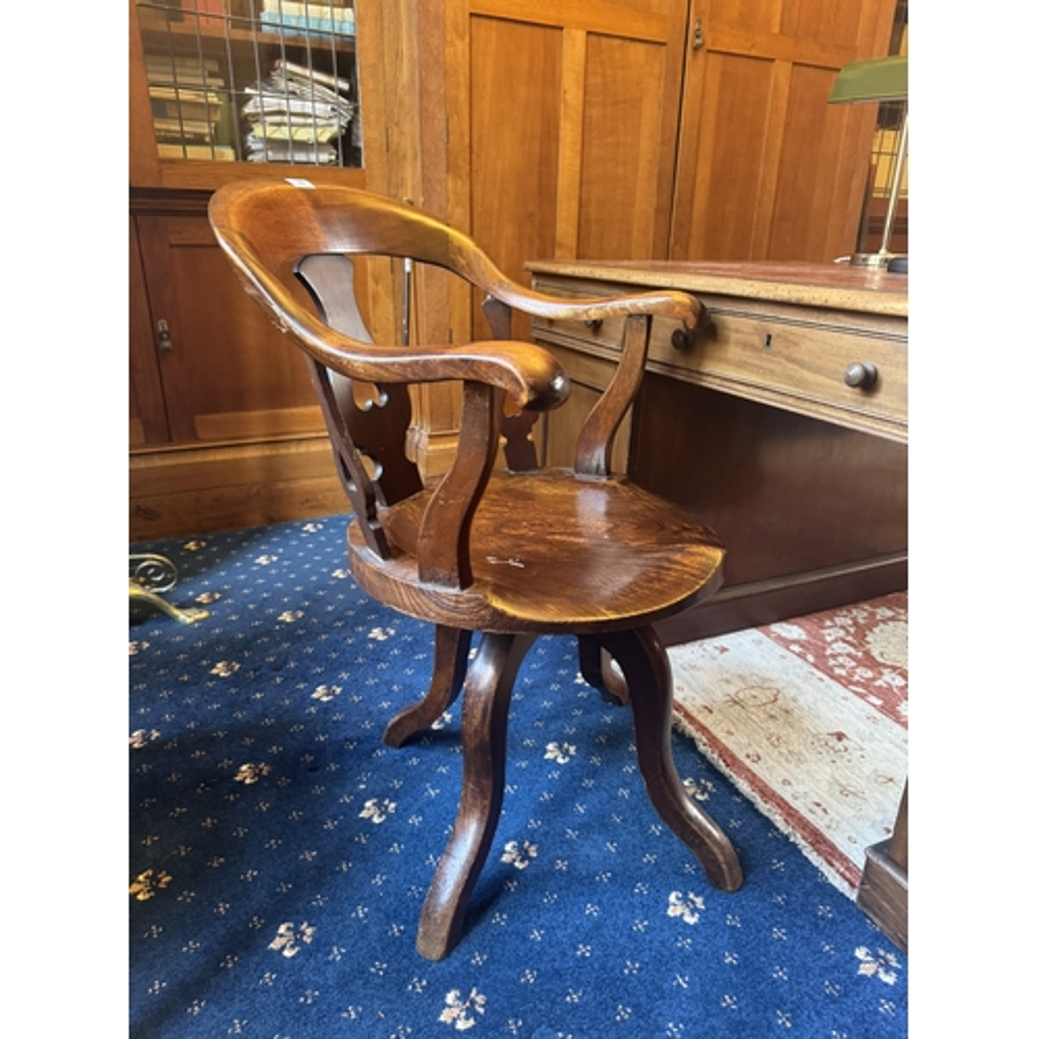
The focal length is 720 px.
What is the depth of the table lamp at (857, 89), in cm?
129.1
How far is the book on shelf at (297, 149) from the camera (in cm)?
191.4
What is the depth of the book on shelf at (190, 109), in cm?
179.9
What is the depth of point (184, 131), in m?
1.803
